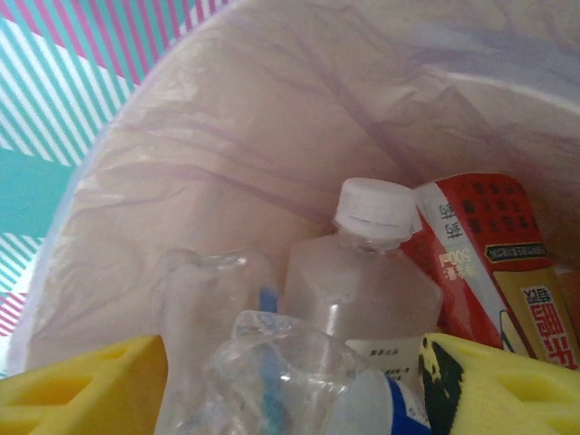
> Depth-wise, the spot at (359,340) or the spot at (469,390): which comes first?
The spot at (469,390)
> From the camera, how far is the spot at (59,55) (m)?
0.218 meters
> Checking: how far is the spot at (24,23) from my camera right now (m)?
0.199 meters
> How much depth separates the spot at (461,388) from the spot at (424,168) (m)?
0.119 meters
